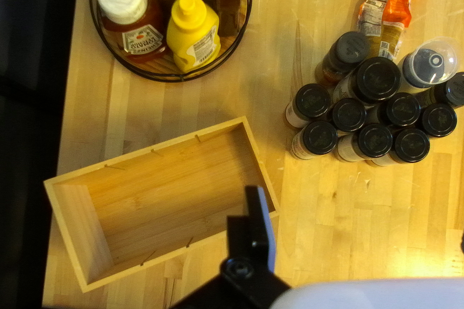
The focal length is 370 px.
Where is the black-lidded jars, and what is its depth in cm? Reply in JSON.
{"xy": [376, 79], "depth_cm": 44.8}
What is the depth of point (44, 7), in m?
0.79
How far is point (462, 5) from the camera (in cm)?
57.4
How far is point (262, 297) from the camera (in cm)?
9.5
